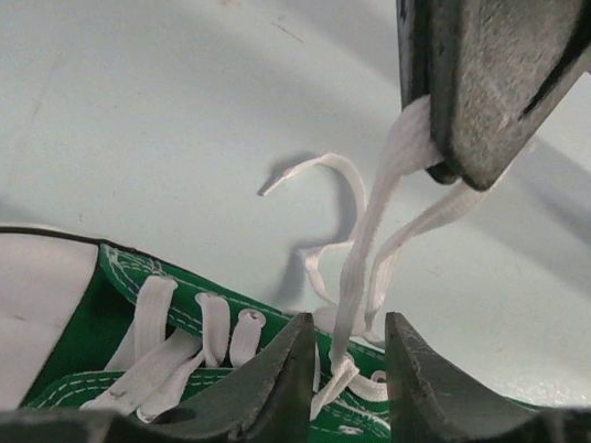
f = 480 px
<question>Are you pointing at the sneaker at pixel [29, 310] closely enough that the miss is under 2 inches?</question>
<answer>nope</answer>
